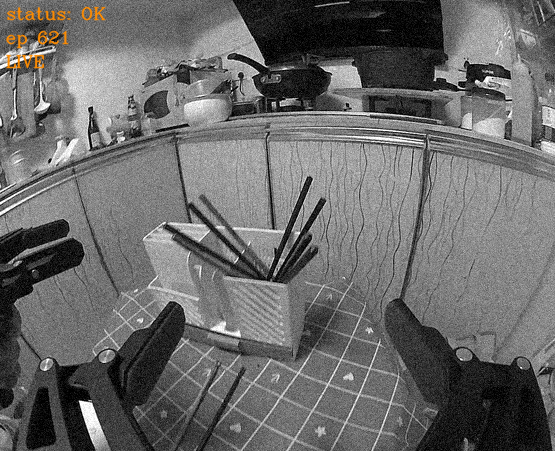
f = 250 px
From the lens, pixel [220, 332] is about 35.6 cm away.
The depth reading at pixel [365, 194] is 62.4 cm.
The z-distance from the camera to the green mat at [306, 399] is 28.1 cm.
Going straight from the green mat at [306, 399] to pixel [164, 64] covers 155.3 cm.
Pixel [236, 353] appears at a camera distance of 36.1 cm.
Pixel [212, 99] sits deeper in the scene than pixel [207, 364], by 45.6 cm.
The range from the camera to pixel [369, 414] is 24.1 cm.
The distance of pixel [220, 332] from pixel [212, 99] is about 77.5 cm.
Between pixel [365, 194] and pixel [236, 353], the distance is 49.0 cm.
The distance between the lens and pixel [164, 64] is 107.9 cm.
